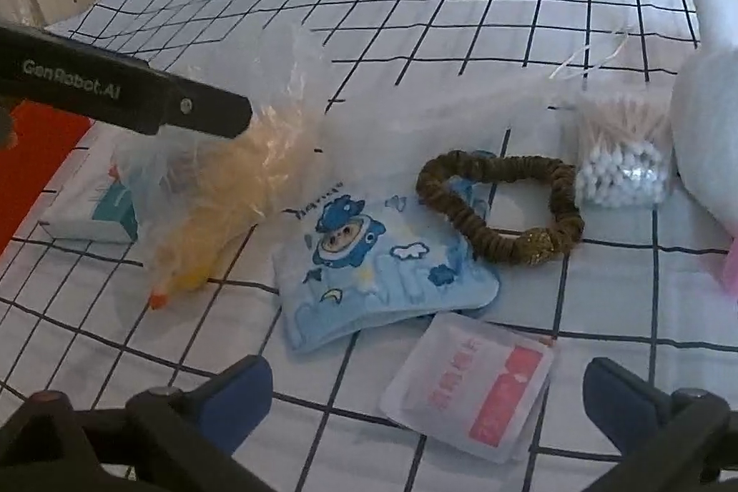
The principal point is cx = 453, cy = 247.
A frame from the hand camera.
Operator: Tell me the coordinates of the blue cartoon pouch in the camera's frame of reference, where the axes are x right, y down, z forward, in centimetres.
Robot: (-2.7, 0.8, 22.4)
